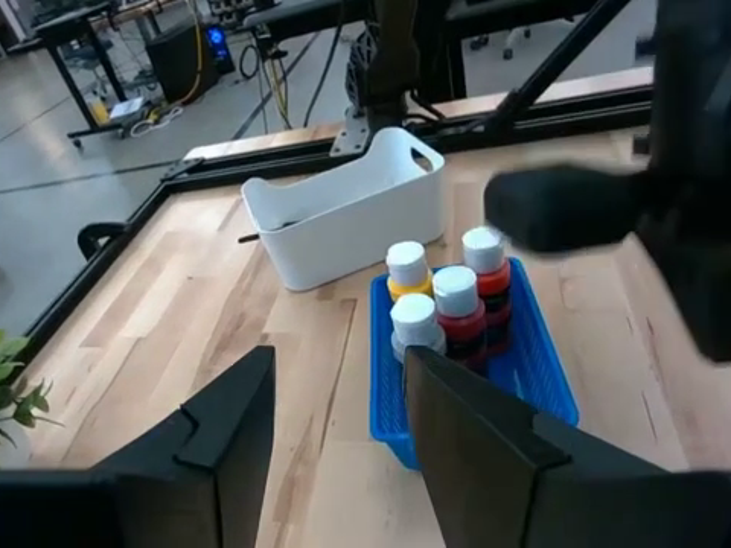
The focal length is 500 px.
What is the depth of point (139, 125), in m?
4.602
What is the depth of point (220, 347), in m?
0.478
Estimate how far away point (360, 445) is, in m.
0.351
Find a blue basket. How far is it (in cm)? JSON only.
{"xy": [526, 372], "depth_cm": 33.5}
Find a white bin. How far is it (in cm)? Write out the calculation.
Pixel: (329, 219)
Edge pixels: (262, 240), (440, 174)
Apparent span = sqrt((440 - 262)^2 + (240 - 174)^2) = 190 px
True span: about 17.9 cm
Depth = focal length * true span / apparent span = 500 * 17.9 / 190 = 47.1 cm
